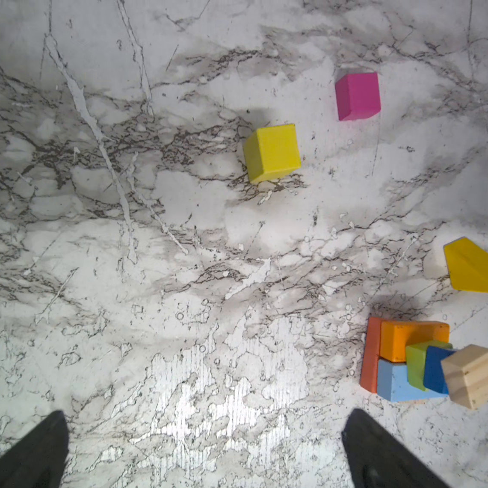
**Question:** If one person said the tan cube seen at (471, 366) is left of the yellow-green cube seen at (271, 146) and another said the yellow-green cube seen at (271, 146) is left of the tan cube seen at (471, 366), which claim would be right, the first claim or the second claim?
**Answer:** the second claim

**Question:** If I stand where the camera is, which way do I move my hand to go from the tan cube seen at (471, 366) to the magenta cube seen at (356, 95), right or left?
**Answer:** left

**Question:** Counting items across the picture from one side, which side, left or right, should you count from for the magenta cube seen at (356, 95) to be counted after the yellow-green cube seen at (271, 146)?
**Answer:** left

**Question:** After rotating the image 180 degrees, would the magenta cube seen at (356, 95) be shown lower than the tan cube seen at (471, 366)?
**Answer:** yes

